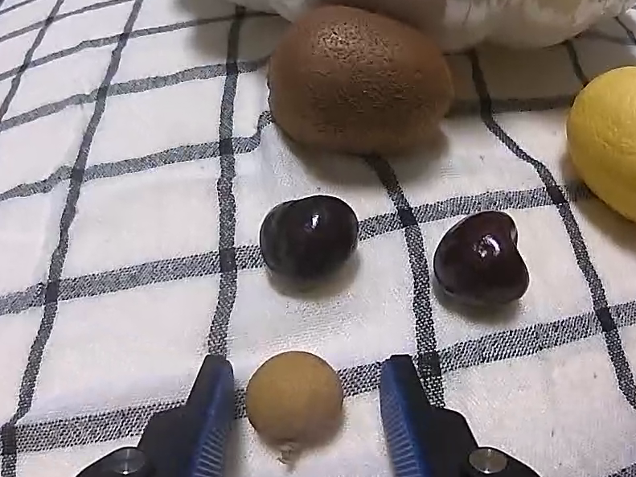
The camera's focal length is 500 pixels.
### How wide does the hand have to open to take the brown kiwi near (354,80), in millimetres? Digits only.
61

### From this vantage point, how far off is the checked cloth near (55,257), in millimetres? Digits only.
156

